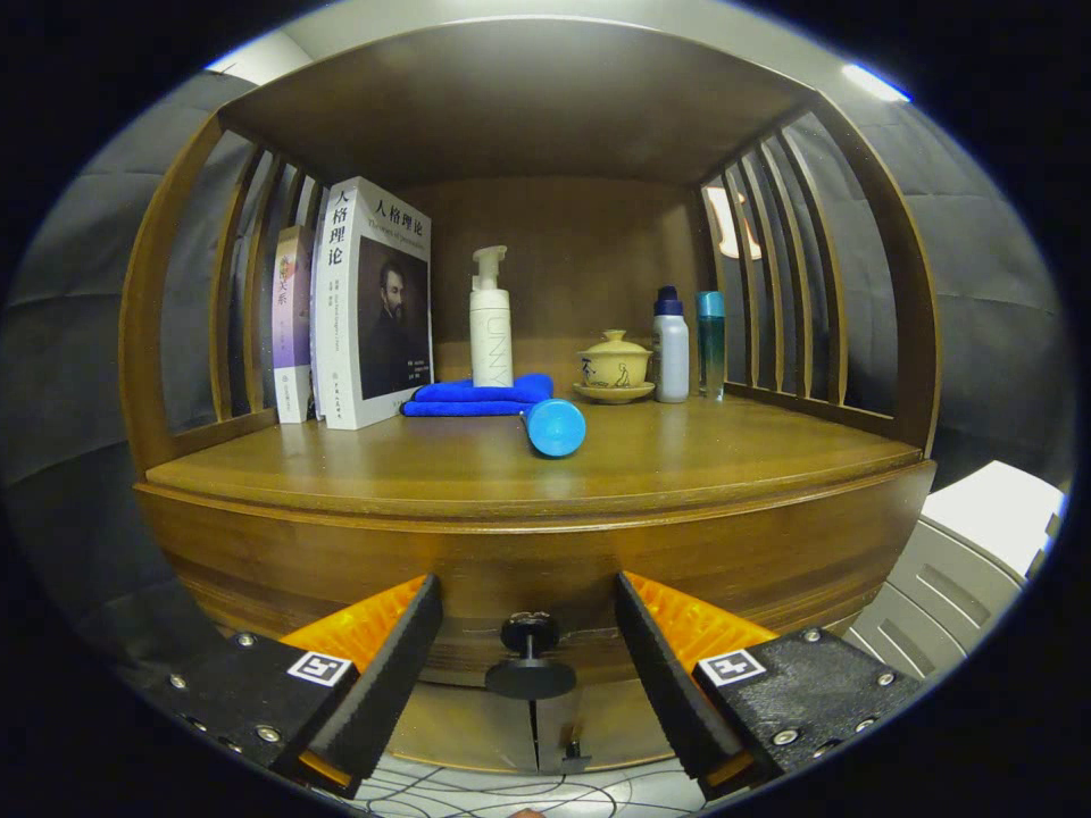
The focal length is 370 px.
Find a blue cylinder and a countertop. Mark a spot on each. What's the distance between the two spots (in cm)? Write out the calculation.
Blue cylinder: pixel (552, 427), depth: about 20.5 cm
Countertop: pixel (676, 460), depth: about 18.6 cm
Difference across the image: about 6.8 cm
Depth difference = 20.5 - 18.6 = 1.9 cm
Distance = sqrt(difference across the image^2 + depth difference^2) = sqrt(6.8^2 + 1.9^2) = 7.1 cm
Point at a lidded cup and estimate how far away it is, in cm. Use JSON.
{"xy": [615, 366], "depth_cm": 35.6}
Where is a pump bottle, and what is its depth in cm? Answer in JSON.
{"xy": [489, 318], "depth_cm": 36.8}
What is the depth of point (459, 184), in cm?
42.3
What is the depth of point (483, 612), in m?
0.14
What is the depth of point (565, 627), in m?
0.14
